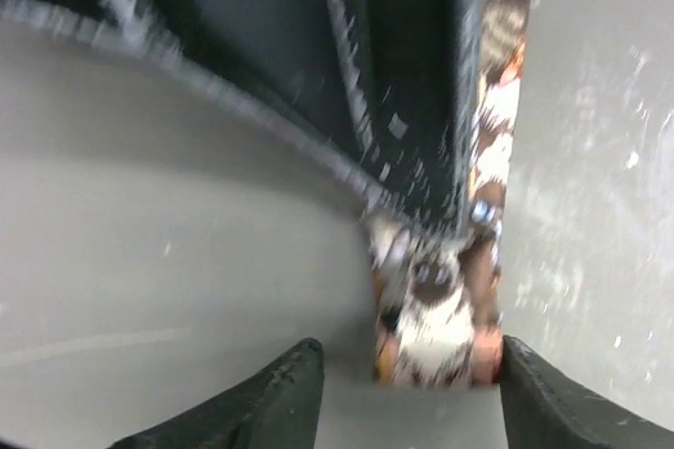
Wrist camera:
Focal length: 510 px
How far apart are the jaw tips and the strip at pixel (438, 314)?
Approximately 3.0 cm
